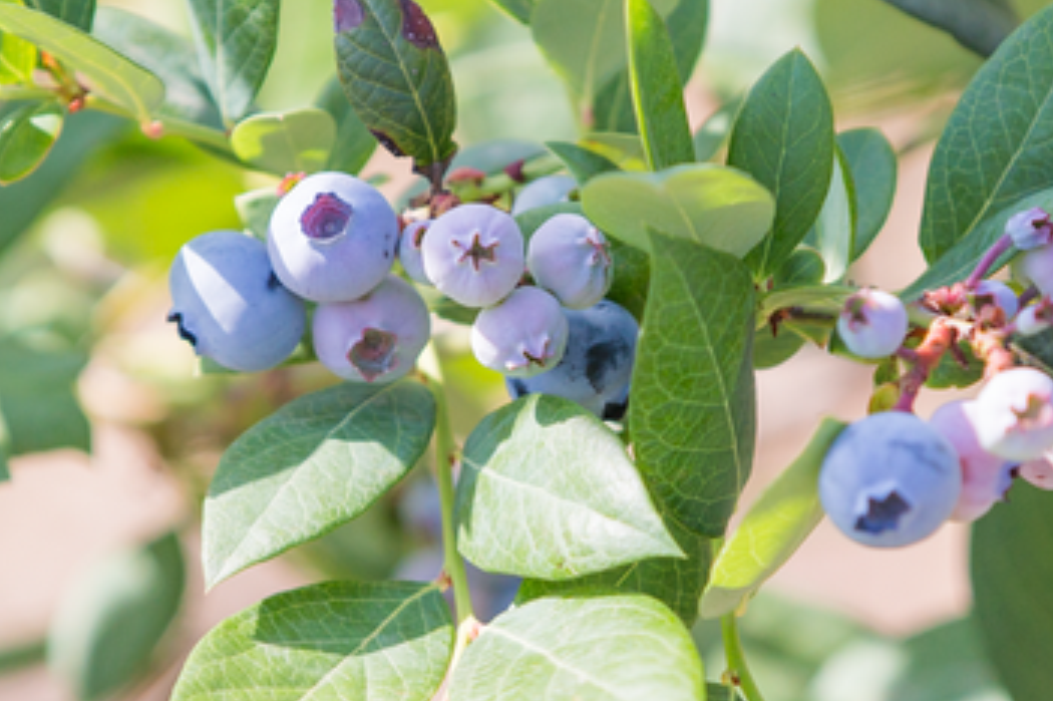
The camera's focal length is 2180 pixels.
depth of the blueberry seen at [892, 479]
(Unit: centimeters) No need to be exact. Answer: 21
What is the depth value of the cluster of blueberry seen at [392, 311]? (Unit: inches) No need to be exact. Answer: 10
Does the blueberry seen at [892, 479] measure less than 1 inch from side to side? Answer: Yep
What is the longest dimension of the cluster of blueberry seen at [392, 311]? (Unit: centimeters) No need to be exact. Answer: 5
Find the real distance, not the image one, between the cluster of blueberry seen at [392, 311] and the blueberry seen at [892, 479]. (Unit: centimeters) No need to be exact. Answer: 6
